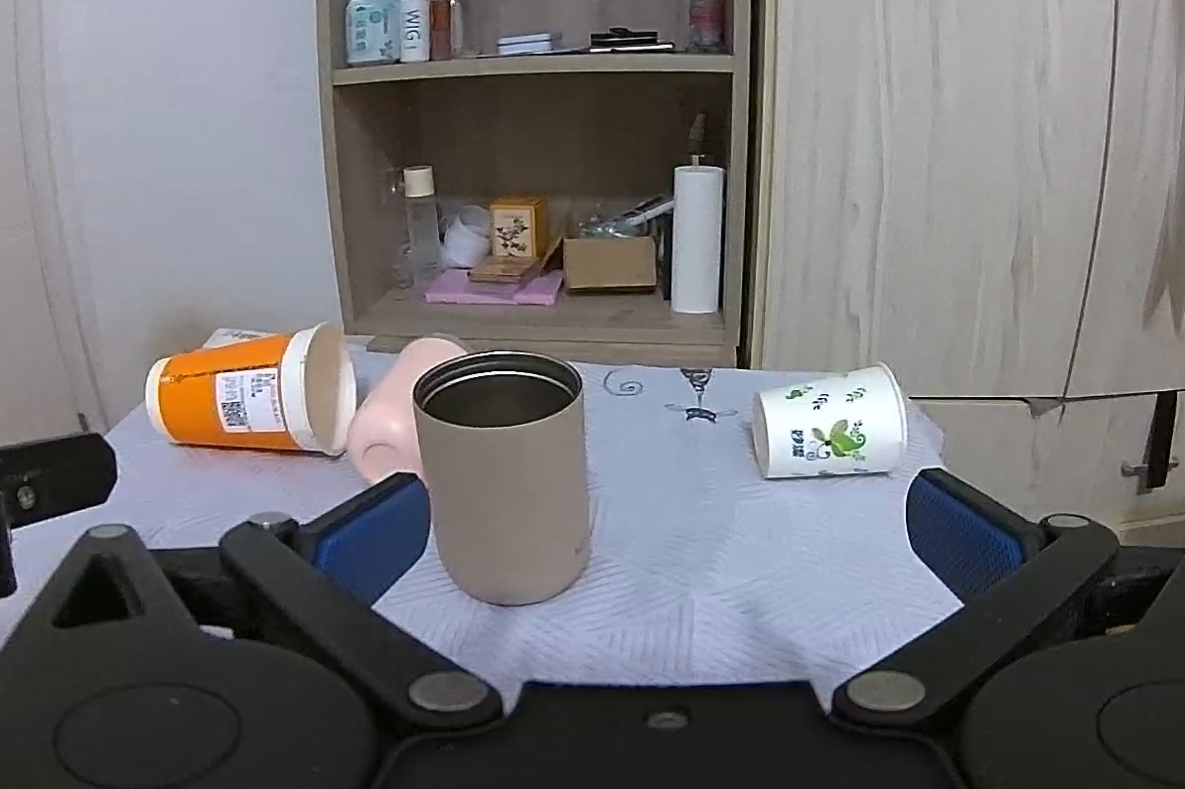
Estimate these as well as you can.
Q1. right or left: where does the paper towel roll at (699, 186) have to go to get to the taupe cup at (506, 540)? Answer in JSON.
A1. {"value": "left"}

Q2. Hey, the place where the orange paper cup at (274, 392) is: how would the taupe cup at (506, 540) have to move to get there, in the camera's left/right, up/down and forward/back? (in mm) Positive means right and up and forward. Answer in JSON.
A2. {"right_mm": -166, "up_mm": 52, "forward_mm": 89}

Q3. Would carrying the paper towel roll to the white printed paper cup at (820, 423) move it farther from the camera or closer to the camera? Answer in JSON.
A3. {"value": "closer"}

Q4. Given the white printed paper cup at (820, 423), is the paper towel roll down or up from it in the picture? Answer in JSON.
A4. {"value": "up"}

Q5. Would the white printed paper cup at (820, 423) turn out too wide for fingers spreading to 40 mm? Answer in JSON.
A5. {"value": true}

